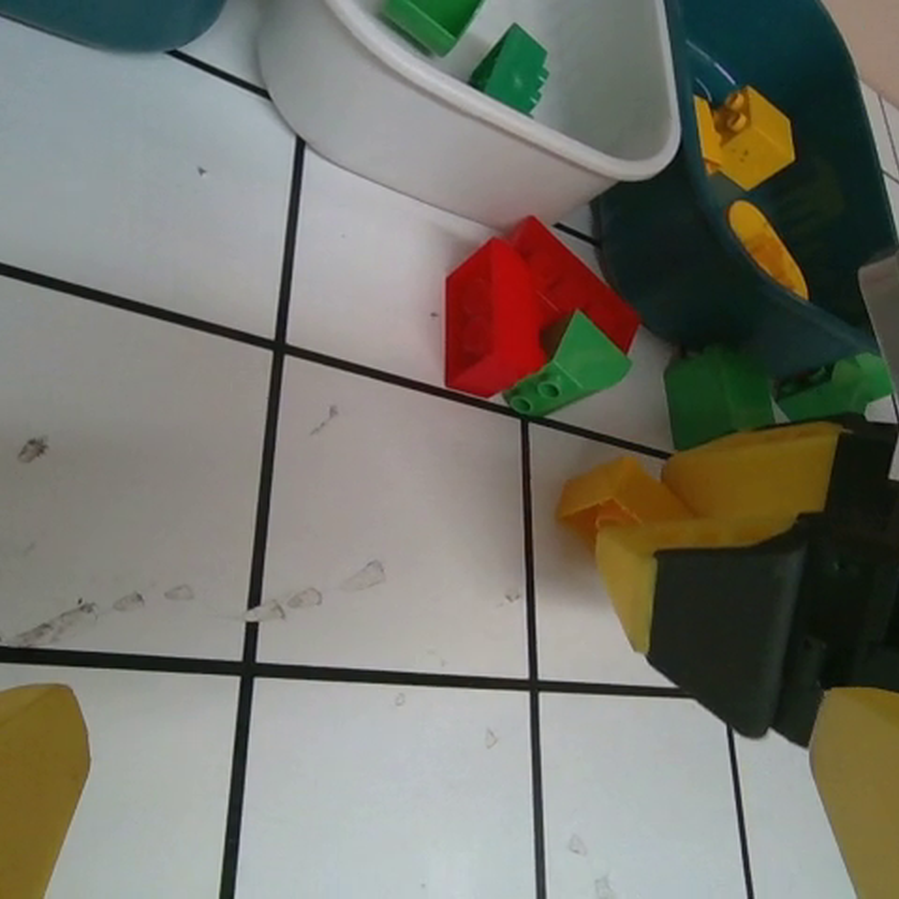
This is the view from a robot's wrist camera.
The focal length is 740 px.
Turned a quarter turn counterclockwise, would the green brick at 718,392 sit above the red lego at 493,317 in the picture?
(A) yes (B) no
A
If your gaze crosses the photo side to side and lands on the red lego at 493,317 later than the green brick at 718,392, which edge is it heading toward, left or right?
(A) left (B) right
A
